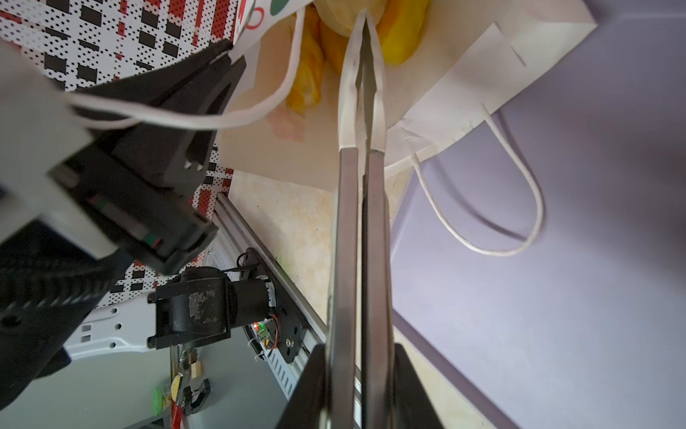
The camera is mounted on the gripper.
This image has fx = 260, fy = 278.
closer to camera (the point at (x=415, y=321) vs the point at (x=206, y=41))	point at (x=415, y=321)
the point at (x=441, y=385)-the point at (x=50, y=4) closer to camera	point at (x=441, y=385)
camera depth of the point at (x=451, y=412) (cm)	22.1
the point at (x=82, y=4) z-depth (cm)	40.4
depth at the point at (x=553, y=197) (cm)	17.5
